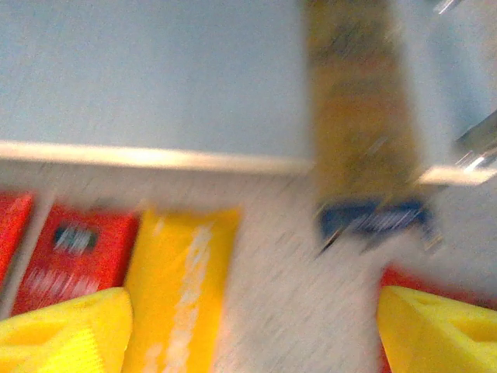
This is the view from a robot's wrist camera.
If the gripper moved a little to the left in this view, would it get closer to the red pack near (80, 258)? yes
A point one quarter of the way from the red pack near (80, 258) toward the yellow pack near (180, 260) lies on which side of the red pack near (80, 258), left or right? right
